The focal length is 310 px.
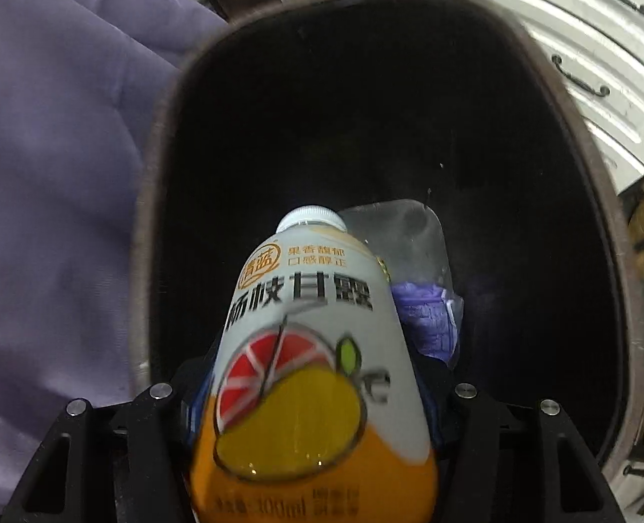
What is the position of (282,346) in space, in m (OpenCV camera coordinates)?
(-0.010, 0.021, 0.073)

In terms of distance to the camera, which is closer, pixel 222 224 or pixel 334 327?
pixel 334 327

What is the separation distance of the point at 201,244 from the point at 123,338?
0.078 metres

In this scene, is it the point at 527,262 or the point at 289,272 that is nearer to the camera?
the point at 289,272

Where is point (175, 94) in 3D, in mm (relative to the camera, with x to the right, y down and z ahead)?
(-83, -95, 142)

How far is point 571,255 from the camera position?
0.105m

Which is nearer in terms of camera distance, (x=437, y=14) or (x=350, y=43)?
(x=437, y=14)

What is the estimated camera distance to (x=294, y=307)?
8.3 cm

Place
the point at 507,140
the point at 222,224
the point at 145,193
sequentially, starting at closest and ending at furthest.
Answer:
the point at 145,193, the point at 507,140, the point at 222,224

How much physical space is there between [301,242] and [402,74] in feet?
0.542

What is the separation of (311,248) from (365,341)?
1.48 inches

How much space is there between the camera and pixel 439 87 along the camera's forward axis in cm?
18.4

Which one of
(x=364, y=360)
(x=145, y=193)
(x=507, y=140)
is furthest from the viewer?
(x=507, y=140)

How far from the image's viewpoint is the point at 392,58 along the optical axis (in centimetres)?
17.4

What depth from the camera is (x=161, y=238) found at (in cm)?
12.9

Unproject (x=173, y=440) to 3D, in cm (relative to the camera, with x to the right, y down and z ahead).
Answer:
(-3.7, 4.5, 6.1)

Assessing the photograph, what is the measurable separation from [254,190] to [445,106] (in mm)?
164

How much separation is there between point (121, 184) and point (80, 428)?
185mm

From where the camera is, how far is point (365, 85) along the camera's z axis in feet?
0.662

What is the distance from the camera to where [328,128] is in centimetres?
24.5

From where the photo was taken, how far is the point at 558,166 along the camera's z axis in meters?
0.103

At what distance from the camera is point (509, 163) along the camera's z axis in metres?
0.153
